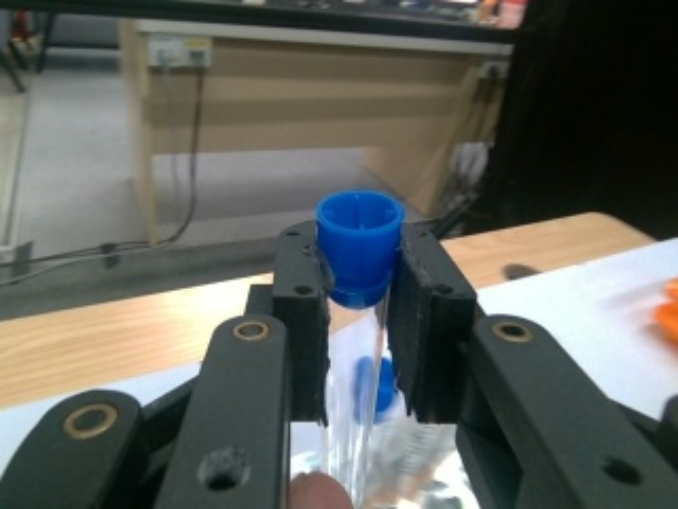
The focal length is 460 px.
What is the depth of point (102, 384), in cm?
28.3
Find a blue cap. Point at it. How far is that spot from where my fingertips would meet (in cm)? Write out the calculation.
Where the fingertips would meet: pixel (345, 262), depth: about 11.2 cm
Blue cap: pixel (359, 215), depth: about 11.6 cm
Forward = object depth - fingertip depth = 11.6 - 11.2 = 0.4 cm
Right of the fingertips: about 0.4 cm
Down from the fingertips: about -1.2 cm
Straight-line distance = sqrt(forward^2 + right^2 + down^2) = sqrt(0.4^2 + 0.4^2 + (-1.2)^2) = 1.3 cm
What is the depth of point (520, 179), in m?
1.450
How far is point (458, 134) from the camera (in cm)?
180.7
